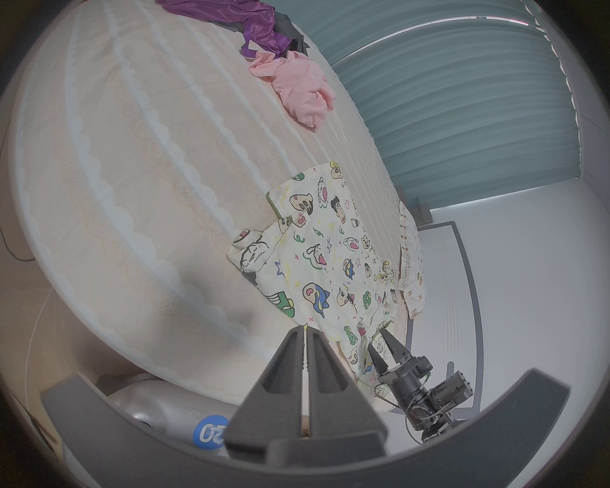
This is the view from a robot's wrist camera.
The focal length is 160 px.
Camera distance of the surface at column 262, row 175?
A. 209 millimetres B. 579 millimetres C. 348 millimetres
A. 209 millimetres
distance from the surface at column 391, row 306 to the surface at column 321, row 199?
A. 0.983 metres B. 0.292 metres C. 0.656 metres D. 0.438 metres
D. 0.438 metres
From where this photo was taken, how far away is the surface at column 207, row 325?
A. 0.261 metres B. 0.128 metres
B. 0.128 metres
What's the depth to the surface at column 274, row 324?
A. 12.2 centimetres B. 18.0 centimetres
B. 18.0 centimetres
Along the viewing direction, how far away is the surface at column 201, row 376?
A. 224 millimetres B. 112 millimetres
B. 112 millimetres
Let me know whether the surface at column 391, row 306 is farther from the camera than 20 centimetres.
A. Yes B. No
A. Yes
